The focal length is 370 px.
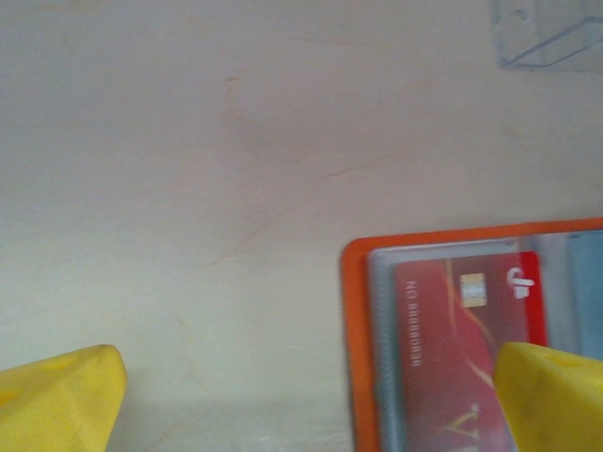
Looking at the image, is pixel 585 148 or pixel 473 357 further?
pixel 585 148

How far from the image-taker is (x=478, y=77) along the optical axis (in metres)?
0.141

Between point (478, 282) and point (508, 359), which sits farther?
point (478, 282)

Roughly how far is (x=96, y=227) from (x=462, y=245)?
0.119 m

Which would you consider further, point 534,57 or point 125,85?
point 534,57

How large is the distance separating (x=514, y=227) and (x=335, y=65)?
0.294 feet

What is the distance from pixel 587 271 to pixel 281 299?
113 mm

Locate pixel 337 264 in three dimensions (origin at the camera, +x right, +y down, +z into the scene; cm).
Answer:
(1.2, 1.3, 12.5)

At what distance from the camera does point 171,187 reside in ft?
0.380

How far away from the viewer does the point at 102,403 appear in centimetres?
8.6

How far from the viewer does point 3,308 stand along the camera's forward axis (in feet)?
0.342

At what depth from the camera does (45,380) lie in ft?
0.237

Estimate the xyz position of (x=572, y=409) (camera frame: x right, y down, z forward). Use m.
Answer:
(0.050, 0.034, 0.067)

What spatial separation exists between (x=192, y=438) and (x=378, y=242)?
8.5cm

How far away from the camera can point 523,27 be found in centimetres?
14.7

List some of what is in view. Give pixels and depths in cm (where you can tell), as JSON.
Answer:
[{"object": "clear rack", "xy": [551, 33]}, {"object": "wallet", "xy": [350, 330], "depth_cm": 12.3}]

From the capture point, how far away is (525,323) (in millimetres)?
126

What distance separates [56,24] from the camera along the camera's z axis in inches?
4.40
